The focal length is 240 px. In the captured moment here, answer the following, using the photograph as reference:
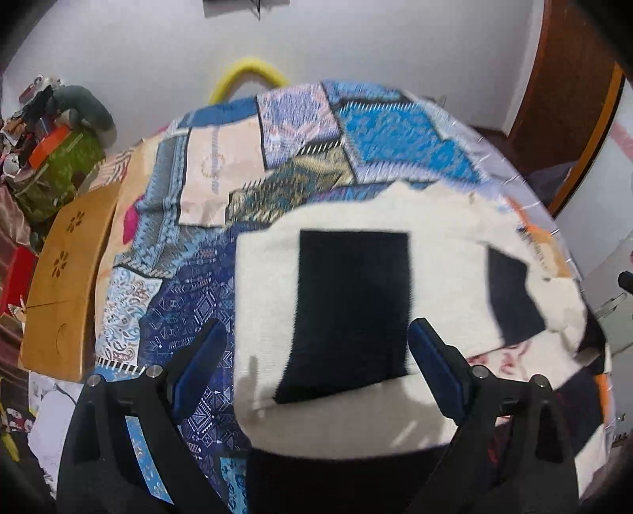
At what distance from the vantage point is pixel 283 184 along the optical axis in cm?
37.2

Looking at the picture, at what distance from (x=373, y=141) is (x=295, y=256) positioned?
30.0 cm

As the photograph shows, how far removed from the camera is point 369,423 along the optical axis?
5.53 inches

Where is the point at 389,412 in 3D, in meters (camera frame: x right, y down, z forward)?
(0.053, 0.115, 0.144)

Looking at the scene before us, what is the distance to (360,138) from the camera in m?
0.407

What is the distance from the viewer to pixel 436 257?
213 mm

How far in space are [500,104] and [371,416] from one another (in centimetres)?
239.4

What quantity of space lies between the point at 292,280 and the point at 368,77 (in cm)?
145.8

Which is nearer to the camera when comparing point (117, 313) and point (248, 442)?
point (248, 442)

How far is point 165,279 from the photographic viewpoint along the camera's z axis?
0.941ft

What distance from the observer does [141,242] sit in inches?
12.97

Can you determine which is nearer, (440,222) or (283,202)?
(440,222)

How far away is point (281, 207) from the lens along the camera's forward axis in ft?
1.008

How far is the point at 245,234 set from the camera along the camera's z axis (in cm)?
23.1

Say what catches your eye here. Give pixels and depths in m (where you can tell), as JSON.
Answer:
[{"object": "blue patchwork bedspread", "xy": [301, 131], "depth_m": 0.446}, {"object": "low wooden table", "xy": [63, 285]}, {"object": "yellow hoop", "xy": [249, 67]}]

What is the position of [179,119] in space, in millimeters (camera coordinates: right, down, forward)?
(-373, -368, 503)

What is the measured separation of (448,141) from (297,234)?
0.424 m

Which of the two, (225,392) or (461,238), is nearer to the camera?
(225,392)
